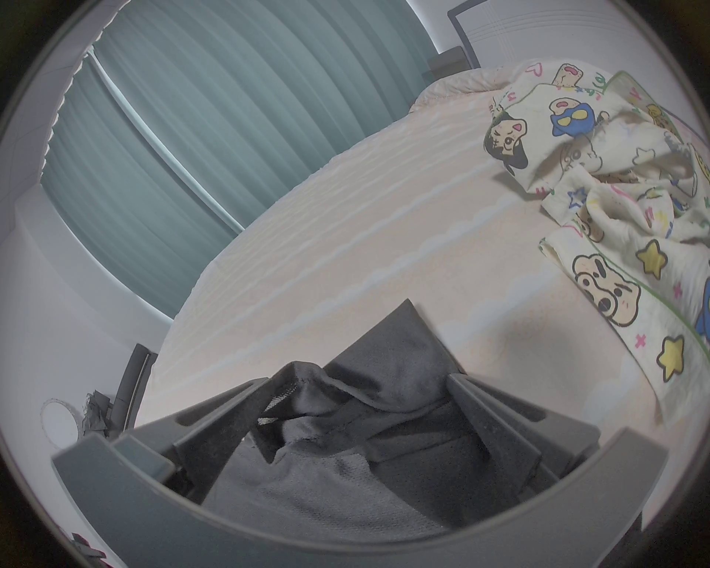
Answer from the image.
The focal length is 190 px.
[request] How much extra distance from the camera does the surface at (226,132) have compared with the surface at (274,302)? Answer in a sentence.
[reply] The surface at (226,132) sits 59.1 centimeters further back.
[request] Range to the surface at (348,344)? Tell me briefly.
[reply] Roughly 14.2 centimeters.
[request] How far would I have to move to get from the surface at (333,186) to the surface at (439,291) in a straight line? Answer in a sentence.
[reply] They're about 42.5 centimeters apart.
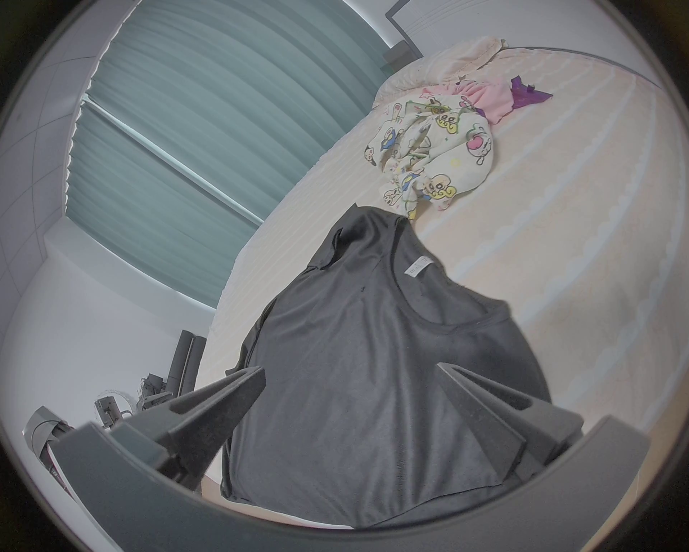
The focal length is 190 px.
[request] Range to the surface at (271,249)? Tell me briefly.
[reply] Roughly 73.8 centimeters.
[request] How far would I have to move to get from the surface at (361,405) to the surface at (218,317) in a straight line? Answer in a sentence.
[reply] They're about 104.1 centimeters apart.
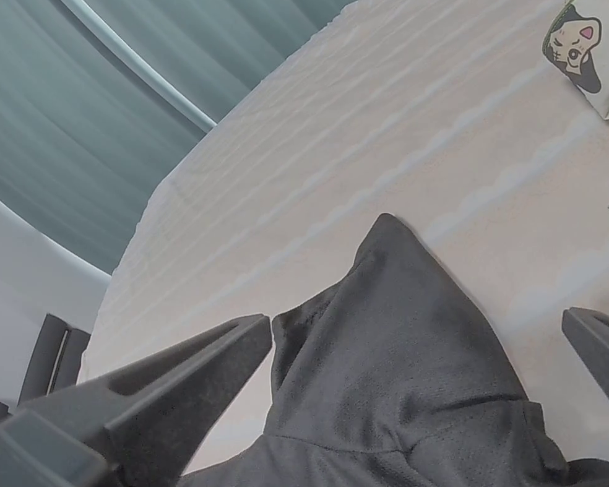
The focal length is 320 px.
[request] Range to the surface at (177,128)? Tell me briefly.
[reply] Roughly 148.4 centimeters.
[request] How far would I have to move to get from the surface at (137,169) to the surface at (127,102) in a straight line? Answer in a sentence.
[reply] They're about 38.6 centimeters apart.
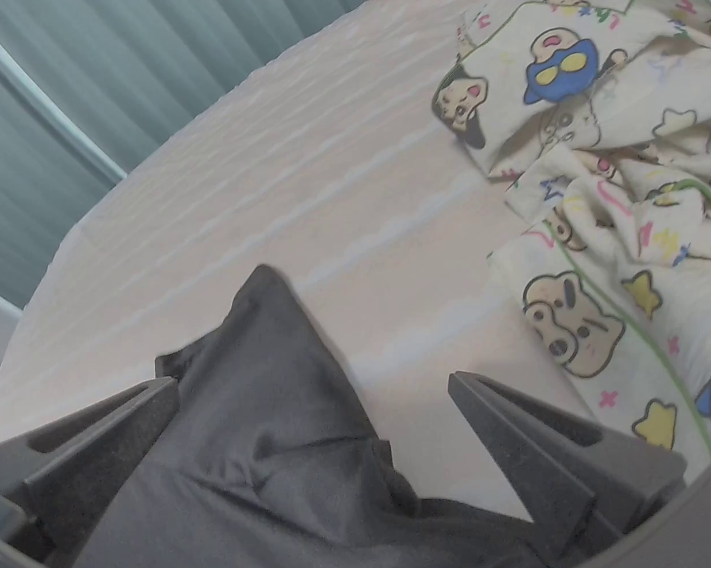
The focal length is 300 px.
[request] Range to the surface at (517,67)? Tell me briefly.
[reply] Roughly 12.7 centimeters.
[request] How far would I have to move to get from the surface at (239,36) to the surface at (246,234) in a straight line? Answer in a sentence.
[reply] They're about 114.1 centimeters apart.
